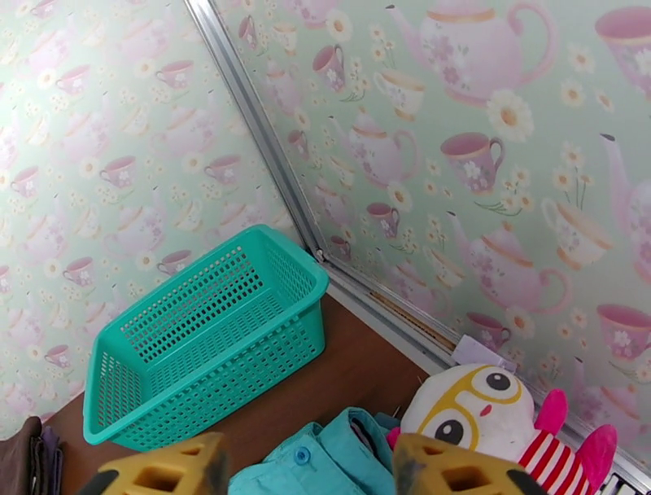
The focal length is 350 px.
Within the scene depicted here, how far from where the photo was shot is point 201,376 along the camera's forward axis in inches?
12.00

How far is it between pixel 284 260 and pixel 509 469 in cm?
41.3

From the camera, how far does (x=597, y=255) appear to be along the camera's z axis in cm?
17.2

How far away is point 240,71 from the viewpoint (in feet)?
1.619

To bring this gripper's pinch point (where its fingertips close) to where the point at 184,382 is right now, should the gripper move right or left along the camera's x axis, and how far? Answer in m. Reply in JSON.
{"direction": "left", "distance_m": 0.133}

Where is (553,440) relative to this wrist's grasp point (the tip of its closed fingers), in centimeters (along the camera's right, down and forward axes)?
(15.8, 6.7, 7.5)

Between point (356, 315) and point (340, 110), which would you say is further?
point (356, 315)

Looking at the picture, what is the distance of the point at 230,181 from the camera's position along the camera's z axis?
589 millimetres

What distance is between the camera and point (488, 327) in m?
0.340

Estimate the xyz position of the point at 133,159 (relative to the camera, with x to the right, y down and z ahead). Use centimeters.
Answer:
(-31.4, -18.7, 49.2)

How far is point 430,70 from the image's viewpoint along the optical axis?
0.726 ft

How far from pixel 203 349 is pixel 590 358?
20.13 inches

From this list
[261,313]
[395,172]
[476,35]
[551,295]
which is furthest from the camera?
[261,313]

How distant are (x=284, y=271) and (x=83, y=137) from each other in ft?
1.365

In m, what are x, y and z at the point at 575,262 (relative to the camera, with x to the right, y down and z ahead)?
(0.187, -0.006, 0.194)

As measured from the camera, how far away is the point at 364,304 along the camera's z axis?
48.5cm

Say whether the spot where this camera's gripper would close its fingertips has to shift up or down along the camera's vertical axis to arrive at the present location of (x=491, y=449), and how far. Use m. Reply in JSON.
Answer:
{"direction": "down", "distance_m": 0.065}

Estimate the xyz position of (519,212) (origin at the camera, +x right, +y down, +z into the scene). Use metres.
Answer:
(0.154, -0.045, 0.226)

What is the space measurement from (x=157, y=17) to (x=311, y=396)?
64.6 centimetres

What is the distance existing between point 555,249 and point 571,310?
0.055 m

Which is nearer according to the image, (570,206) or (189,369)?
(570,206)

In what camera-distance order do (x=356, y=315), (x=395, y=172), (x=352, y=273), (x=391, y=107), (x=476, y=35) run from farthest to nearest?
(x=352, y=273) → (x=356, y=315) → (x=395, y=172) → (x=391, y=107) → (x=476, y=35)

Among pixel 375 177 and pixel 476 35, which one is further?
pixel 375 177

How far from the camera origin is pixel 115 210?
504 mm

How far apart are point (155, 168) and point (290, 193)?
9.82 inches

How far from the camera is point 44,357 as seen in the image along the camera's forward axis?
19.34 inches

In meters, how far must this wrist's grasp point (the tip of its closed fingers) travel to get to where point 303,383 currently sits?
0.309
